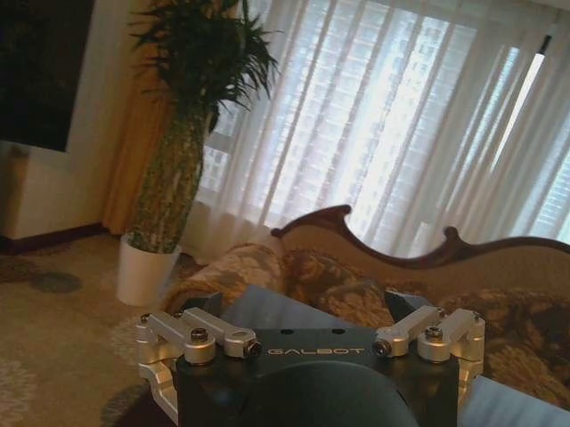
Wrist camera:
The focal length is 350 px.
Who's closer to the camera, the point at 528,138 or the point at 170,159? the point at 170,159
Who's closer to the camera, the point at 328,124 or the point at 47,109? the point at 47,109
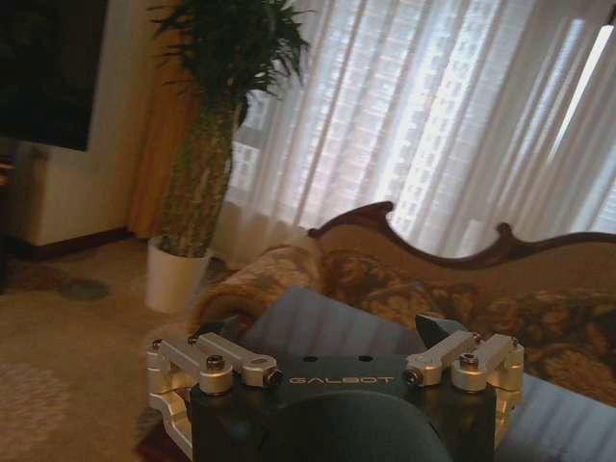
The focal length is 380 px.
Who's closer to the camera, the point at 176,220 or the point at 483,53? the point at 176,220
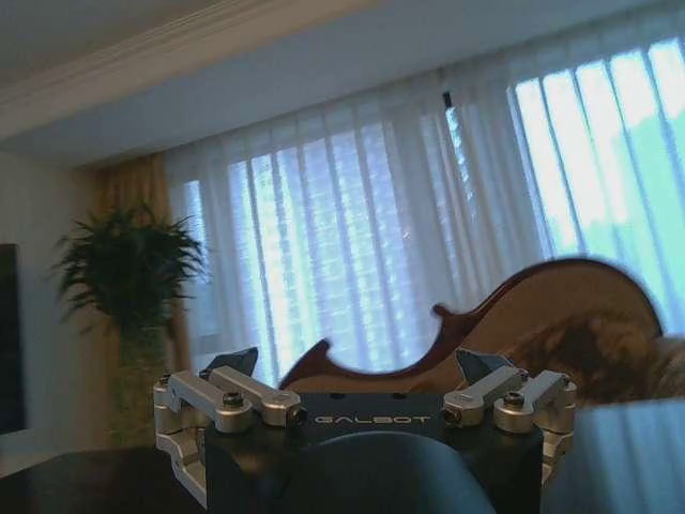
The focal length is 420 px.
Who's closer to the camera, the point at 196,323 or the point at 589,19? the point at 589,19
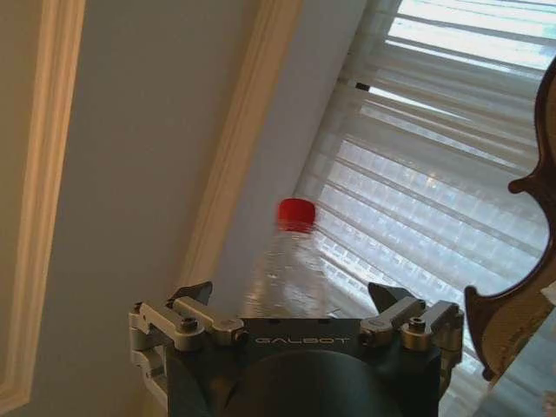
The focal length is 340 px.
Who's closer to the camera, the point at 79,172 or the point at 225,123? the point at 79,172
